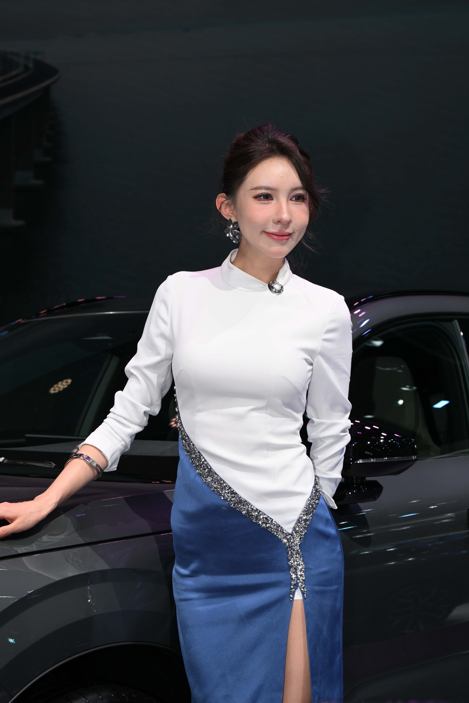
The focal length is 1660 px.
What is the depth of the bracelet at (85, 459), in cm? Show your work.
Endpoints: (67, 459), (102, 475)
Actual size ≈ 7.0 cm
Size in the image = √((102 − 67)² + (475 − 459)²) = 38 px
Depth = focal length × actual size ÷ size in the image = 1660 × 7.0 ÷ 38 = 305.8 cm
